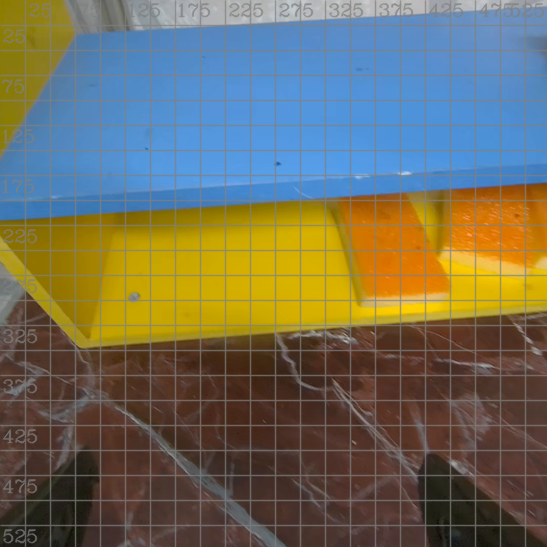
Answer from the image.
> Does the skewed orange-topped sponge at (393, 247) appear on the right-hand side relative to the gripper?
Yes
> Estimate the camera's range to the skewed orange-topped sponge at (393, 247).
28.5 centimetres
